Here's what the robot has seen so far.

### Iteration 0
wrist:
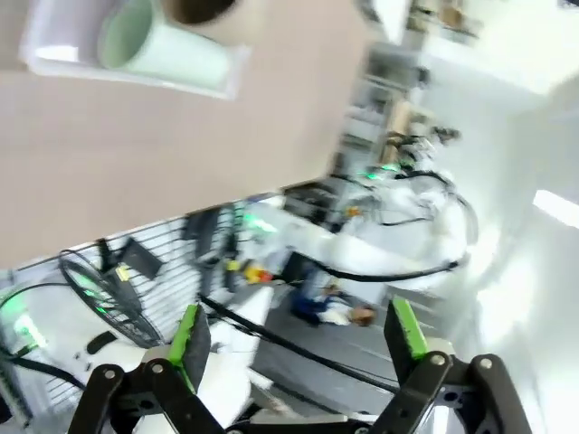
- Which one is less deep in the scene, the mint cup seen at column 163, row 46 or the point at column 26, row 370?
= mint cup seen at column 163, row 46

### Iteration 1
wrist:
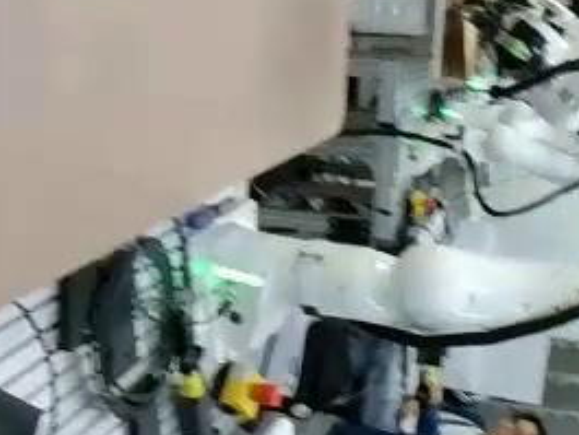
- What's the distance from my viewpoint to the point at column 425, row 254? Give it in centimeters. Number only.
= 107.8
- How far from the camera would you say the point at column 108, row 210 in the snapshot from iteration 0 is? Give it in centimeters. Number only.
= 40.6
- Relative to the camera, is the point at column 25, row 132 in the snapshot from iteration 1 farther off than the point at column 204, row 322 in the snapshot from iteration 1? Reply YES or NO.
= NO
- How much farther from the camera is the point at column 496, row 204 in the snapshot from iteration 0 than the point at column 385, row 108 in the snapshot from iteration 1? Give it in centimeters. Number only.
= 117.9
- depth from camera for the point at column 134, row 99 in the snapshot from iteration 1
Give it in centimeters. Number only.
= 67.3
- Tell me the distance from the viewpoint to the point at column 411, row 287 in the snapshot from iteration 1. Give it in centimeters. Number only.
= 106.5
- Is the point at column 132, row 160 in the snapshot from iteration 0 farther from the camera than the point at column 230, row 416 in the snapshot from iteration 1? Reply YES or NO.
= NO
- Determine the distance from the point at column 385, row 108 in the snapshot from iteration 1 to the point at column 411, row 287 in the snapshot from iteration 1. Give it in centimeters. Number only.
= 182.7
